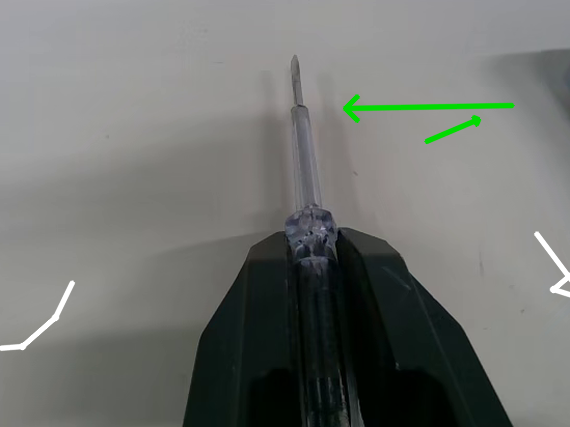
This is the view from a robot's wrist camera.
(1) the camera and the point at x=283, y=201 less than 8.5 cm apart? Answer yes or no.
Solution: no
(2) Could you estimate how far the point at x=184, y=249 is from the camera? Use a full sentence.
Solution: The z-distance from the camera to the point at x=184, y=249 is 11.1 cm.
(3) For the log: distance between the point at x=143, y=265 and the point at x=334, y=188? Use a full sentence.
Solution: The distance separating the point at x=143, y=265 and the point at x=334, y=188 is roughly 5.9 cm.
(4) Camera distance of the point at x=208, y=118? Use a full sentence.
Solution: The distance between the lens and the point at x=208, y=118 is 13.7 cm.
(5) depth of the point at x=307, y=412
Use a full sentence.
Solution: The point at x=307, y=412 sits 7.4 cm from the camera.
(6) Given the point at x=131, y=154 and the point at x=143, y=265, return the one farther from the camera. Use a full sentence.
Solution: Between the point at x=131, y=154 and the point at x=143, y=265, the greater distance from the camera belongs to the point at x=131, y=154.
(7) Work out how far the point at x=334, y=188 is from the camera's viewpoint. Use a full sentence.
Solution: The camera is separated from the point at x=334, y=188 by 12.4 cm.
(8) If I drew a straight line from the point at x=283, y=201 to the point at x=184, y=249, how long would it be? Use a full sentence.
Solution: Measured in 3D, the distance from the point at x=283, y=201 to the point at x=184, y=249 is 3.2 cm.
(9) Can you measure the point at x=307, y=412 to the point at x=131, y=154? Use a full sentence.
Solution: The direct distance between the point at x=307, y=412 and the point at x=131, y=154 works out to 9.3 cm.
